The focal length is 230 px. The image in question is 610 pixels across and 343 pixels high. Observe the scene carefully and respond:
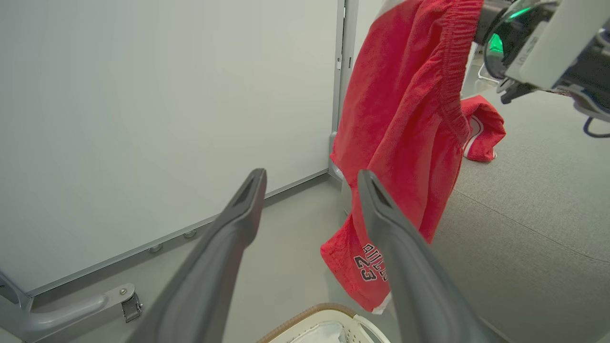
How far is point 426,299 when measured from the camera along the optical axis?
0.054 meters

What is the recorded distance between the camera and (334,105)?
0.839 m

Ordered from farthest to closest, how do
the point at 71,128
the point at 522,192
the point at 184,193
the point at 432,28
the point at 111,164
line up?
1. the point at 184,193
2. the point at 111,164
3. the point at 71,128
4. the point at 522,192
5. the point at 432,28

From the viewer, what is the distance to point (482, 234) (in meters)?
0.396

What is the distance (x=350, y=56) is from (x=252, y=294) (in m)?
0.784

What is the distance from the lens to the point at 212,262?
65mm

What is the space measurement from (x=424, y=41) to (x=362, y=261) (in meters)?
0.286

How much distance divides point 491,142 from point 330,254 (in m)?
0.390

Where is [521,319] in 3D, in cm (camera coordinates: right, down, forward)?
(37.0, 26.7, 36.9)

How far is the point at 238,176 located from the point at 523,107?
0.942 metres

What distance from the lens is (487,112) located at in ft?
1.431

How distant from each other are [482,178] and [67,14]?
0.798m

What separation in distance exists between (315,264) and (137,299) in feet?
1.478

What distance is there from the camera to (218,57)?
54.5 cm

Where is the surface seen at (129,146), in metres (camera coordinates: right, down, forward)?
(-0.392, -0.039, 0.510)

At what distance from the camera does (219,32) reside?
1.722ft

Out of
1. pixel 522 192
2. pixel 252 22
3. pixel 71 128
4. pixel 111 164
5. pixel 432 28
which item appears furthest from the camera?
pixel 252 22

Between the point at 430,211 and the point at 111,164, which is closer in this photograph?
the point at 430,211

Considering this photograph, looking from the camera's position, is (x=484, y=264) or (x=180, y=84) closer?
(x=484, y=264)

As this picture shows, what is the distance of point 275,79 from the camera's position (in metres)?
0.658

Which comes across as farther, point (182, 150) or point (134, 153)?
point (182, 150)

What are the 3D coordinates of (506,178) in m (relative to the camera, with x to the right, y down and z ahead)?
(0.381, 0.029, 0.424)

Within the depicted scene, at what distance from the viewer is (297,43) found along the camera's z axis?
25.74 inches
